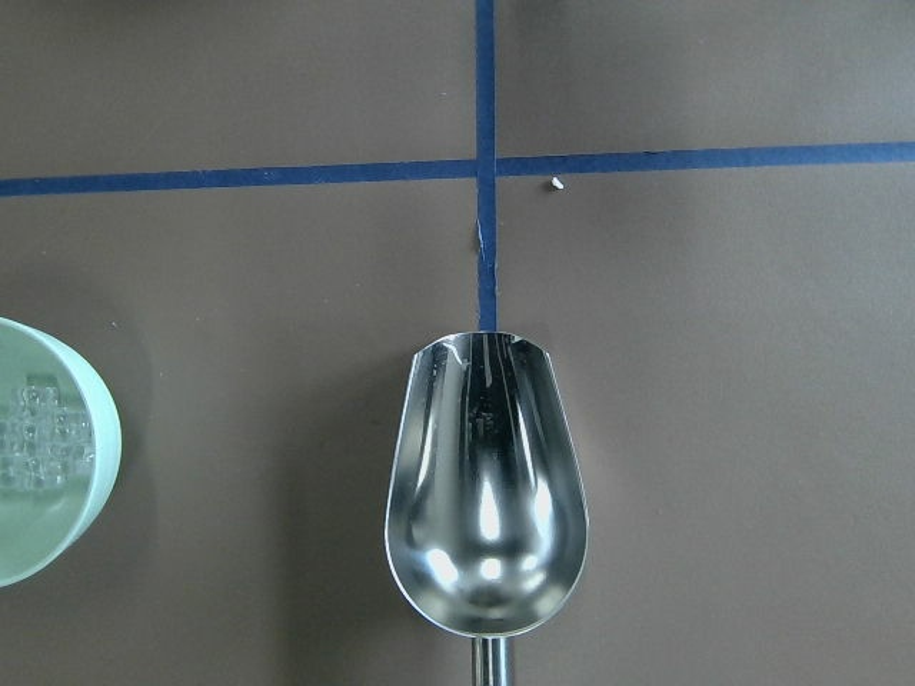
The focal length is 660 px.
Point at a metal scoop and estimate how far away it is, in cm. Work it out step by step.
Location: (485, 495)
Edges: (386, 508), (586, 508)
Apparent span = 586 - 386 = 200 px
True span ≈ 9.8 cm
Depth = focal length × true span / apparent span = 660 × 9.8 / 200 = 32.3 cm
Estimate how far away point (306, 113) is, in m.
0.37
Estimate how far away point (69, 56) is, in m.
0.38
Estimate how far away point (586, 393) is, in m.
0.35
